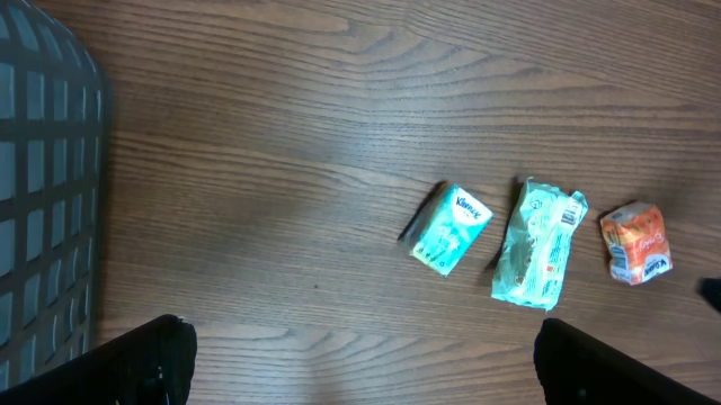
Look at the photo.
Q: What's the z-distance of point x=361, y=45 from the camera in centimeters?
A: 31.3 centimetres
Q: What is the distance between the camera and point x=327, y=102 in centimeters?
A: 31.7 centimetres
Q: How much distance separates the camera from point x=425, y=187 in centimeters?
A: 34.5 centimetres
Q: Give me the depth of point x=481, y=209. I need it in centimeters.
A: 32.9 centimetres
